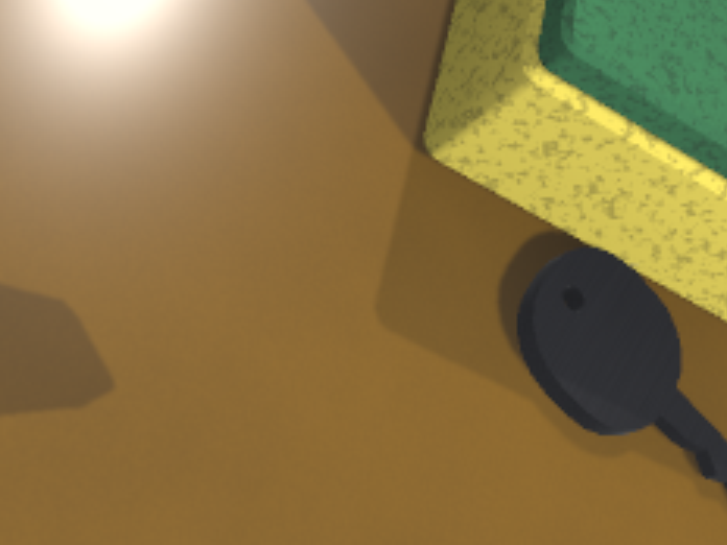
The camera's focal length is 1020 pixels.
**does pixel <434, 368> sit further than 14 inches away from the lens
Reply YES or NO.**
NO

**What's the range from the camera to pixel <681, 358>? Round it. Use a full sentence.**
The camera depth at pixel <681, 358> is 6 inches.

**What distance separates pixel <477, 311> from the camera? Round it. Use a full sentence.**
The distance between the lens and pixel <477, 311> is 6 inches.

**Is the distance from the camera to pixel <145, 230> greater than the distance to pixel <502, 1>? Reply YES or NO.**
NO

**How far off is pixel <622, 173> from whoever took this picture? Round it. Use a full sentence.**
From the viewpoint of this photo, pixel <622, 173> is 6 inches away.

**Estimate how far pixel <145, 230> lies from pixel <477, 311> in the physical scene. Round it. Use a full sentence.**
The distance from pixel <477, 311> to pixel <145, 230> is 2 inches.

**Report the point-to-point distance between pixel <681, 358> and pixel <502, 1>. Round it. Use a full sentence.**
A straight line from pixel <681, 358> to pixel <502, 1> would be 2 inches long.

